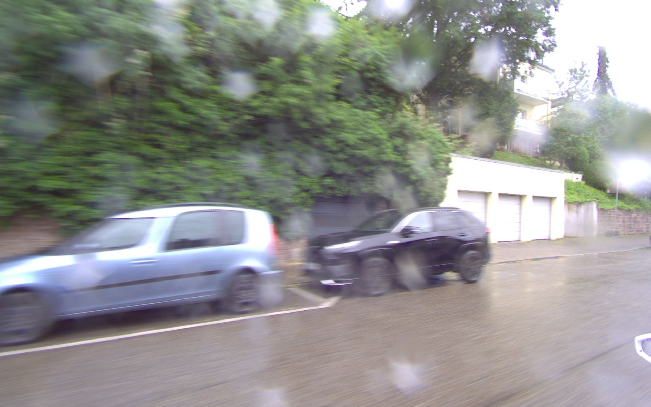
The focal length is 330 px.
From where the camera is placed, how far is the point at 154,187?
26.0 ft

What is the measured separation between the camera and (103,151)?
7.62 meters

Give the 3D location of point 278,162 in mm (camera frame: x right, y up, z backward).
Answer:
(-1414, 1206, -9597)

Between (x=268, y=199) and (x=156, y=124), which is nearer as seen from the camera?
(x=156, y=124)

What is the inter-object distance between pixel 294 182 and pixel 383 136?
11.4ft

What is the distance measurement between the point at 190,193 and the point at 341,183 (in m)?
4.71

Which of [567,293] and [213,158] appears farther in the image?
[213,158]

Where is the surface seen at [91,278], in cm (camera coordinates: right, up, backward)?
(-291, -85, -411)

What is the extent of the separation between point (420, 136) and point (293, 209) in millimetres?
5593

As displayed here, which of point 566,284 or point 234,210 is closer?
point 566,284

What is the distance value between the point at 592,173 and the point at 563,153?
7.89 ft

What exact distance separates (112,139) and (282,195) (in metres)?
4.32

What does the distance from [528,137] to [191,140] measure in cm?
3582

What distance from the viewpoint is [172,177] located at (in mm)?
8269

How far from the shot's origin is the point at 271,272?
5.12m

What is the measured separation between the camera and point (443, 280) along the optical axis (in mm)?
8049

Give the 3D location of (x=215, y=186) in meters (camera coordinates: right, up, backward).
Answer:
(-2.99, 0.51, -8.84)

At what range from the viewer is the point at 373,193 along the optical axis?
1127 centimetres

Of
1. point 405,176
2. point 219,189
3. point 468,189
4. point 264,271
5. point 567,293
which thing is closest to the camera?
point 264,271

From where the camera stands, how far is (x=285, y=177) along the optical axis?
9.67 meters

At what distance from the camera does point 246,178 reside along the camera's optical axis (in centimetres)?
913

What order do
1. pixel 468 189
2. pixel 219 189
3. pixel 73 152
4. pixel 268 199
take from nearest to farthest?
pixel 73 152 → pixel 219 189 → pixel 268 199 → pixel 468 189

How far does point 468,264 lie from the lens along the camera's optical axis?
24.5 ft
